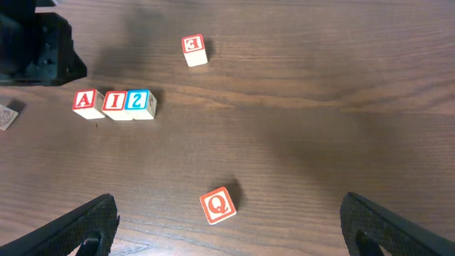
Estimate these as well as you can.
jaw tips to the cube seen at (193, 45) forward along the approach axis (inches) = 10.7
the cube seen at (193, 45) horizontal side vs hand = left
the pale block seen at (141, 100) horizontal offset from tool tip (inches) = left 4.3
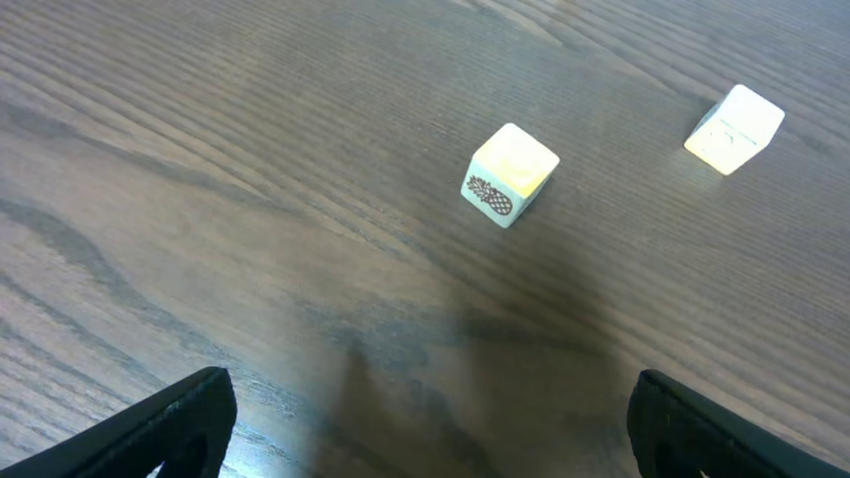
jaw tips to the cube seen at (511, 166) forward along the approach axis (inches) = 4.2
the cube seen at (511, 166) horizontal side vs hand = right
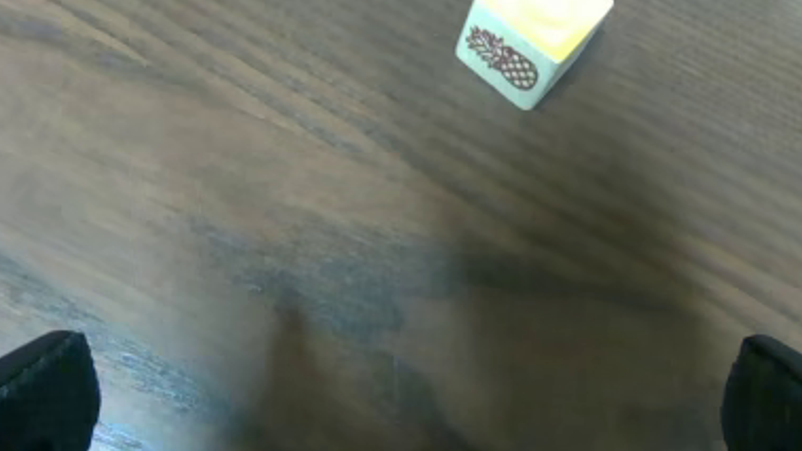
jaw tips to the cube seen at (538, 11) forward along the approach axis (inches) = 4.2
the cube seen at (538, 11) horizontal side vs hand = right
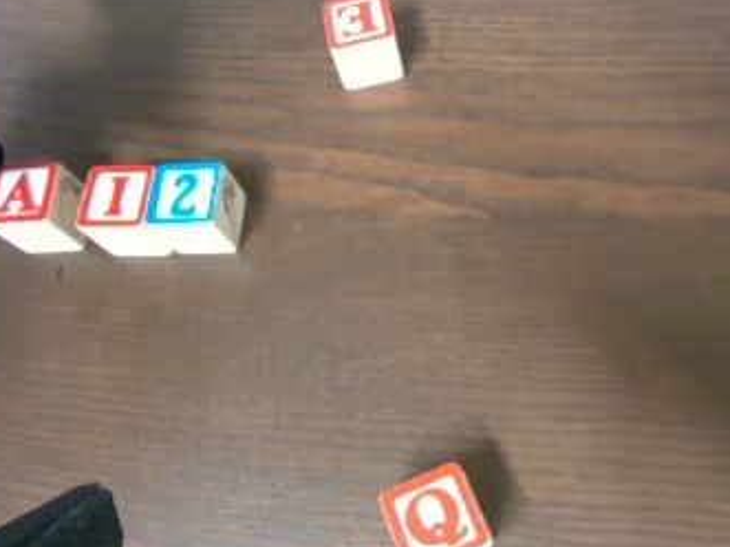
jaw tips to the pale block seen at (360, 25) forward along the approach axis (inches) = 10.7
the cube seen at (197, 195) horizontal side vs hand = left
